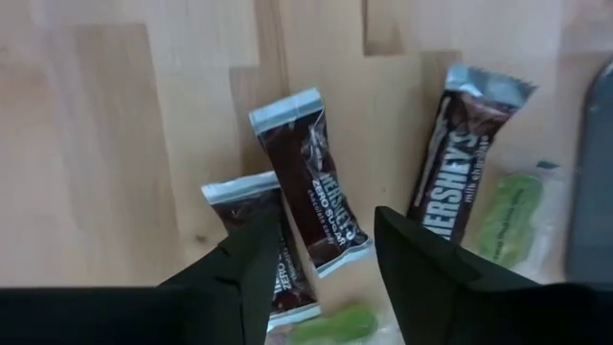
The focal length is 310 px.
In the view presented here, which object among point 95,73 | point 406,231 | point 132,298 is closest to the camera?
point 132,298

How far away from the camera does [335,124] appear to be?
133 millimetres

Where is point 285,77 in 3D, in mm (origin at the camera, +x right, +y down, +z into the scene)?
(-8, -38, 128)

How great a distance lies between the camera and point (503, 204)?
0.459 ft

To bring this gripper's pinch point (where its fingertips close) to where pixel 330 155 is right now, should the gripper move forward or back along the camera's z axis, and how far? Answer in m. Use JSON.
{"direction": "forward", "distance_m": 0.020}

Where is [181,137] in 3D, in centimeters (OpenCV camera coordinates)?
(-5.2, -1.4, 13.0)

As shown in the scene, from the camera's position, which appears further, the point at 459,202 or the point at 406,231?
the point at 459,202

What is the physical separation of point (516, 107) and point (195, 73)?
12.8 centimetres

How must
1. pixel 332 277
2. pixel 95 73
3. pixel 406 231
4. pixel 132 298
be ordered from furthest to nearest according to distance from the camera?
pixel 332 277 > pixel 95 73 > pixel 406 231 > pixel 132 298

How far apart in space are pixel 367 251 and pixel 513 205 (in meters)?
0.071

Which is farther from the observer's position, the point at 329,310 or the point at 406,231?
the point at 329,310

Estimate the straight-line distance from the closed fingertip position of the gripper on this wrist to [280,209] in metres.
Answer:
0.032

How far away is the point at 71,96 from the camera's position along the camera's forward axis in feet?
0.407

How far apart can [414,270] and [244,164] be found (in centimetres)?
8.3

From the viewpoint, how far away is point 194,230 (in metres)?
0.138

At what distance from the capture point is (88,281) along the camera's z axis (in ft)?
0.454

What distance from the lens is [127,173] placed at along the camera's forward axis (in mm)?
131

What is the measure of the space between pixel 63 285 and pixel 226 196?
86 millimetres

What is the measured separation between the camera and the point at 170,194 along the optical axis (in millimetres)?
134

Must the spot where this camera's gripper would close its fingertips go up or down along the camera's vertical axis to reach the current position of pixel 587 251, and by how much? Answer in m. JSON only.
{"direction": "down", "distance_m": 0.018}

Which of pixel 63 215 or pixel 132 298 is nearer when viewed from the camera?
pixel 132 298

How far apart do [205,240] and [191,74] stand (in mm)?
71

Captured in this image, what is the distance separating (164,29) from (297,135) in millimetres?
67

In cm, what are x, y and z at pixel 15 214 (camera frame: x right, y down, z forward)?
(-12.3, 1.8, 13.1)

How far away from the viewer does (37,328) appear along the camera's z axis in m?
0.035

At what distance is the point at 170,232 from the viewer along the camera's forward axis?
137 millimetres

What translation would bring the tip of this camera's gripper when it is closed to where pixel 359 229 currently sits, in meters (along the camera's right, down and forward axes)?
(0.012, 0.006, 0.021)
